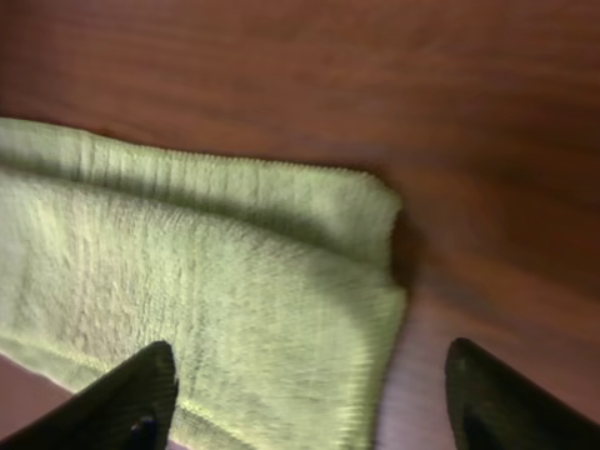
> Does pixel (45, 98) fall at a range of less than 10 centimetres from the camera?
No
> Pixel (300, 261): less than 30 centimetres from camera?
Yes
> Can you tell if pixel (156, 378) is closer to the camera than pixel (243, 391)?
Yes
> please estimate depth for pixel (289, 113)
A rough figure will do. Say it as you would aloud.
Sixteen centimetres
> depth of pixel (378, 323)
A rough figure will do. Say it as you would aloud.
Fourteen centimetres
> From the camera, how far is pixel (384, 300)? A rough figure will do. Say it as you would aloud.
Fourteen centimetres
